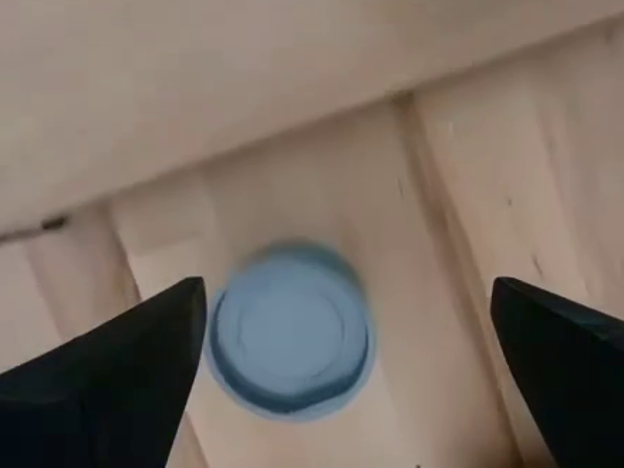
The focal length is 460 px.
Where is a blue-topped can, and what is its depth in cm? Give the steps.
Position in the image: (290, 329)
Endpoints: (291, 242), (291, 417)
Size in pixels = 417 - 242 = 175 px
Real size ~ 6.9 cm
Distance from the camera = focal length * real size / size in pixels = 460 * 6.9 / 175 = 18.1 cm
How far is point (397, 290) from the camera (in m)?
0.197
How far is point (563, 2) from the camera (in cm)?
13.7
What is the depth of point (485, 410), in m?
0.199
